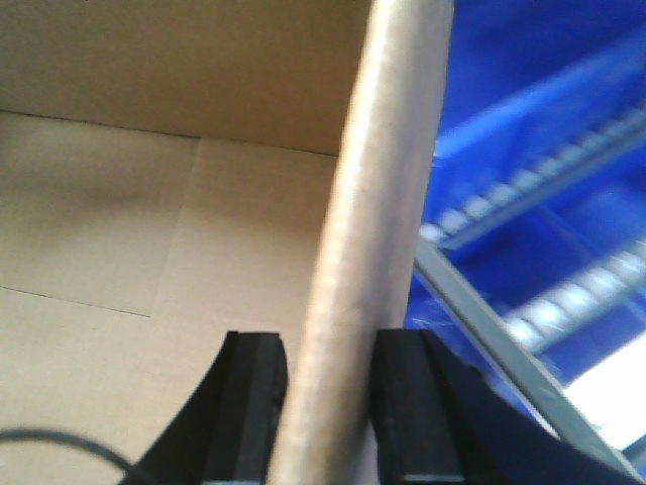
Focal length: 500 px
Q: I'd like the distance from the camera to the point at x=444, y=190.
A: 55.1 cm
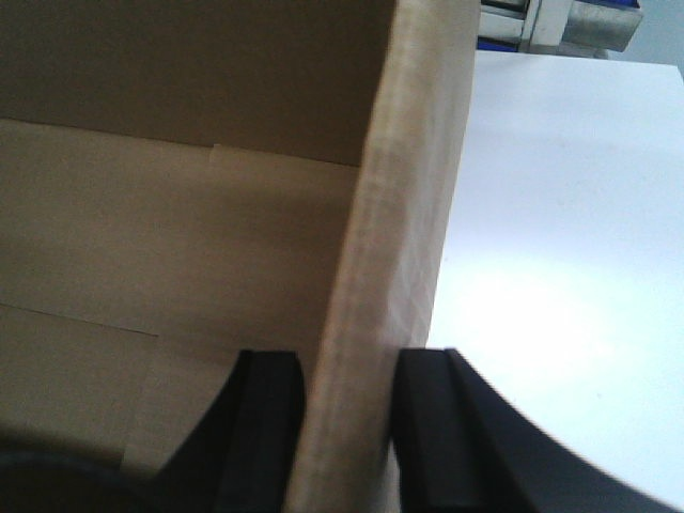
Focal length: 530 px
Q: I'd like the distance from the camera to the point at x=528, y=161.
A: 61.5 cm
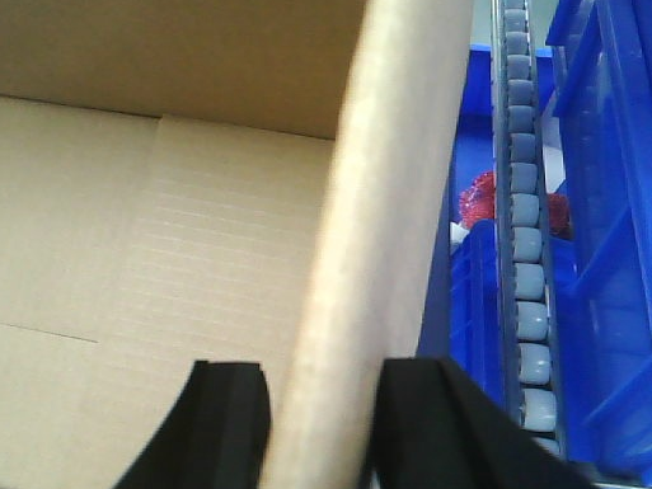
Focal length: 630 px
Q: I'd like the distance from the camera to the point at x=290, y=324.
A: 29.9 cm
